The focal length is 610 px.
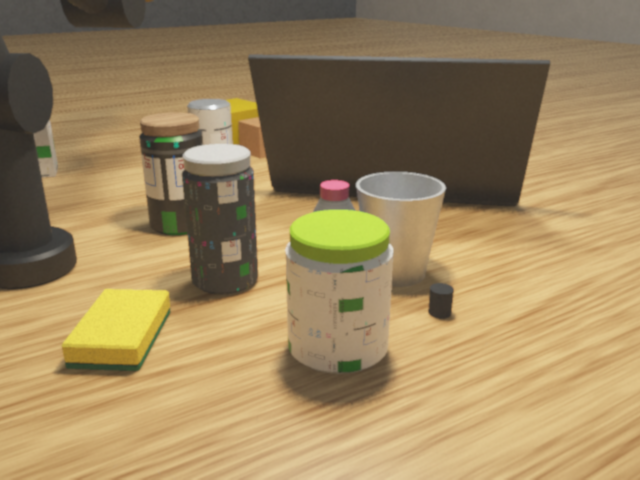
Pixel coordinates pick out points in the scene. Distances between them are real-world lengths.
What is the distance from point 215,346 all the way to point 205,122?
475 mm

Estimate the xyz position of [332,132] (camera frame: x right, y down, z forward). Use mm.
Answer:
(17, -145, 831)

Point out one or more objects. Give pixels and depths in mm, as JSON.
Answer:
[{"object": "cup", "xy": [404, 218], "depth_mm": 610}, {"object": "sponge", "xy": [117, 330], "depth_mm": 525}, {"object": "jar", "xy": [167, 167], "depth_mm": 736}]

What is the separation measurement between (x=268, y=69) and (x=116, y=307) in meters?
0.370

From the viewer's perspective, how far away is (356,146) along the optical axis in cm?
84.2

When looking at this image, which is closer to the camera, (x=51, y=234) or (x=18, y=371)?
(x=18, y=371)

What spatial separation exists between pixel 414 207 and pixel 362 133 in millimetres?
248

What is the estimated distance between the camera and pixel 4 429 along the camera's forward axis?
0.447 meters

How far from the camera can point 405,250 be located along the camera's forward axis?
62.9 centimetres

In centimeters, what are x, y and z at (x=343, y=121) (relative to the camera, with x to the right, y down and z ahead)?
(3.1, -15.7, 81.4)

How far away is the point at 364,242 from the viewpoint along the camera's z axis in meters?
0.471

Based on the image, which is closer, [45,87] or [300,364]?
[300,364]

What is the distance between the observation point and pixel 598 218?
833 mm

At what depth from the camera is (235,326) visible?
579 mm

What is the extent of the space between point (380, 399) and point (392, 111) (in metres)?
0.425

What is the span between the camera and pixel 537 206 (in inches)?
34.45

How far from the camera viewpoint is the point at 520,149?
80.0 cm

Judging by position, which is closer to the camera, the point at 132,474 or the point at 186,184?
the point at 132,474
